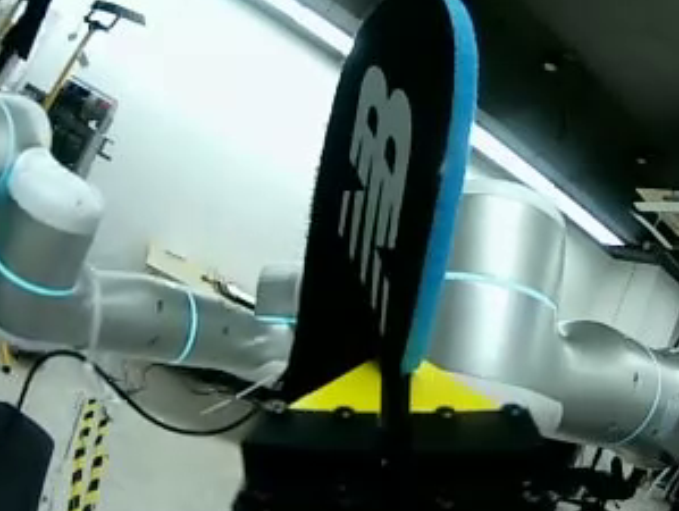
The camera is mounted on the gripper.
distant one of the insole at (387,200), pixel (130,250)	pixel (130,250)
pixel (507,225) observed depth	0.314 metres
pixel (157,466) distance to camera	1.926 metres
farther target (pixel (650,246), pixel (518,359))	pixel (650,246)
